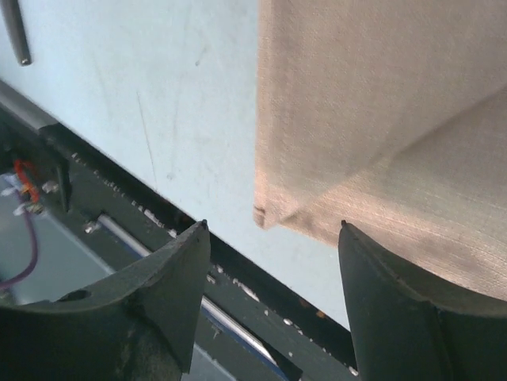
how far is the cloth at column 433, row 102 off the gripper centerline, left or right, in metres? 0.063 metres to the right
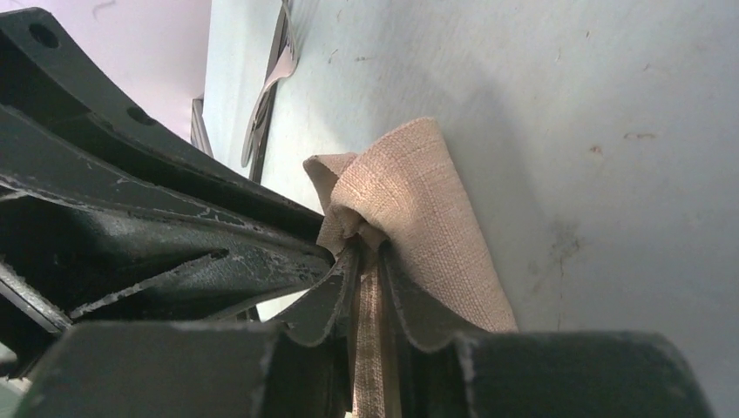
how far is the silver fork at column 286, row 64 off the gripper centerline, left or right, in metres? 0.055 metres to the left
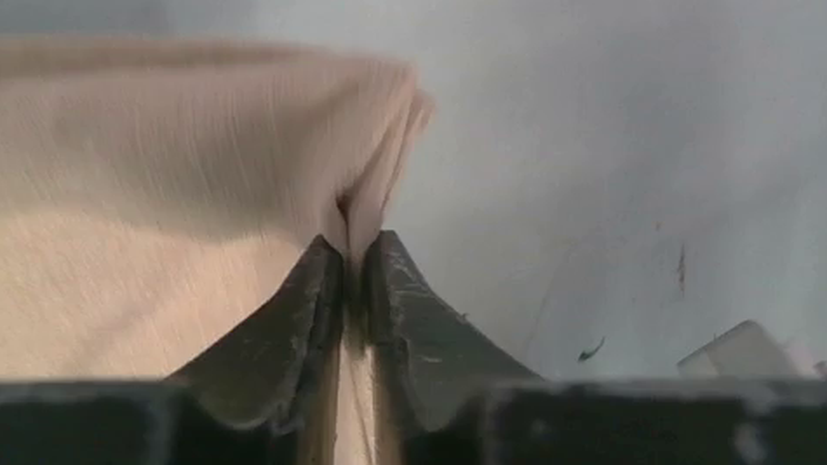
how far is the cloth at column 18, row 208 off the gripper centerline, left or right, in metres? 0.067 metres to the left
